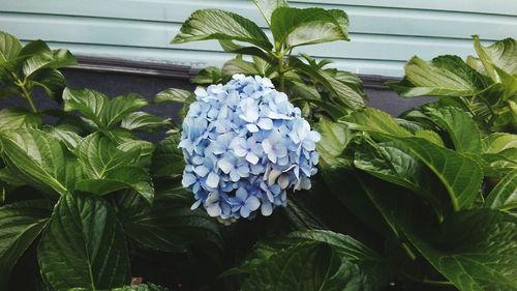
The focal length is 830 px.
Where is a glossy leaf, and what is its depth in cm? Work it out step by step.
Pixel: (170, 223)
Opposite edges: (118, 206), (221, 239)
Span in the image = √((221 - 118)² + (239 - 206)²) = 108 px
Physical span ≈ 11.8 cm
Depth = focal length · physical span / span in the image = 830 · 11.8 / 108 = 90.7 cm
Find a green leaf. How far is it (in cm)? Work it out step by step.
Pixel: (427, 152)
Opposite edges: (358, 111), (478, 190)
Span in the image = √((478 - 358)² + (190 - 111)²) = 144 px
Physical span ≈ 14.0 cm
Depth = focal length · physical span / span in the image = 830 · 14.0 / 144 = 80.7 cm
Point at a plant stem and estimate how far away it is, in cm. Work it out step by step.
Pixel: (25, 92)
Opposite edges: (13, 74), (36, 112)
Span in the image = √((36 - 13)² + (112 - 74)²) = 44 px
Physical span ≈ 6.4 cm
Depth = focal length · physical span / span in the image = 830 · 6.4 / 44 = 120.7 cm
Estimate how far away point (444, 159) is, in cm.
80.4
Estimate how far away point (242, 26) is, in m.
1.021
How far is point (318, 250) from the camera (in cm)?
75.8
